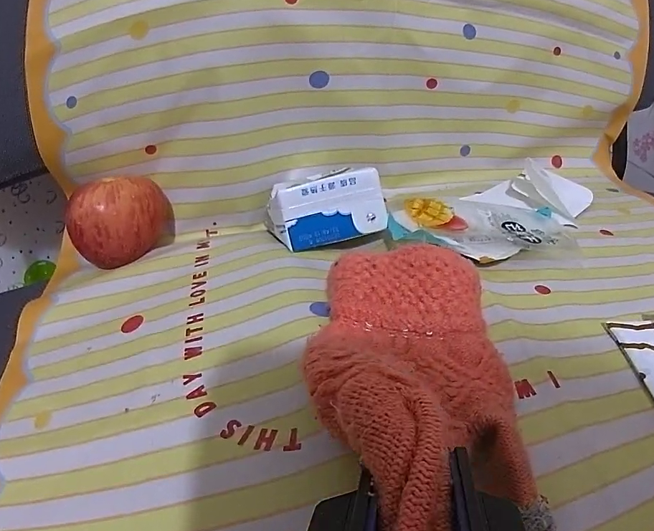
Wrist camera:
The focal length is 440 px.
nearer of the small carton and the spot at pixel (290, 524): the spot at pixel (290, 524)
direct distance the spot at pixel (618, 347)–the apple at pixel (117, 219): 325 mm
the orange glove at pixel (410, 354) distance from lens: 149 mm
